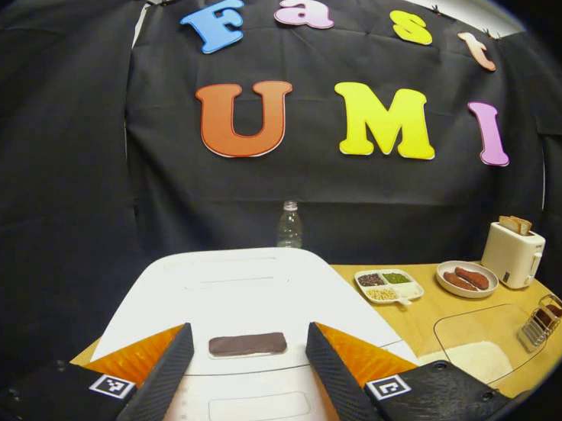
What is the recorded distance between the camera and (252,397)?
0.094m

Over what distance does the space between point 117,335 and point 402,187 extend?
805 mm

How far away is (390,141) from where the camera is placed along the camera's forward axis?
0.696 m

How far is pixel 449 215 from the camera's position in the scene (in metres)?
0.716

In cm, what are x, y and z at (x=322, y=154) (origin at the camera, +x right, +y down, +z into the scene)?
(12.7, -19.2, 71.1)

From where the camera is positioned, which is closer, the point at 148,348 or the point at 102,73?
the point at 148,348

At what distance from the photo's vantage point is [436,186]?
0.704 metres

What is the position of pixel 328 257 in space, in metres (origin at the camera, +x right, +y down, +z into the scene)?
(0.155, 0.169, 0.760)

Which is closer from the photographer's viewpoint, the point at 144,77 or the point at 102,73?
the point at 102,73

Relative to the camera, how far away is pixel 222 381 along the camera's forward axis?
106 mm

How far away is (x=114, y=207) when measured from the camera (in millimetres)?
685

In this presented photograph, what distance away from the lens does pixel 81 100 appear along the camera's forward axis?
0.500m

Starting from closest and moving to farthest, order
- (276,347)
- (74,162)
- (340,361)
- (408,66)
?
(340,361) < (276,347) < (74,162) < (408,66)

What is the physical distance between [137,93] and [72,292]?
81.7 centimetres

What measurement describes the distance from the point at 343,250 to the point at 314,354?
2.169 feet

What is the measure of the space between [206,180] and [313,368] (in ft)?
2.279

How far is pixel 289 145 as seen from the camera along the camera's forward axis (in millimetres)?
708

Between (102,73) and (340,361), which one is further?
(102,73)

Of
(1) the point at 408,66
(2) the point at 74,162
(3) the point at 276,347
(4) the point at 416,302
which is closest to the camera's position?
(3) the point at 276,347

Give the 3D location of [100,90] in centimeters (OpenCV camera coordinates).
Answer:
(-59.5, -48.5, 55.8)

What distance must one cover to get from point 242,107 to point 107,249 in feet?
2.280

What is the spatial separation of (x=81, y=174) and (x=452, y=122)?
124.5 centimetres

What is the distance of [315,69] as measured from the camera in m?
0.671
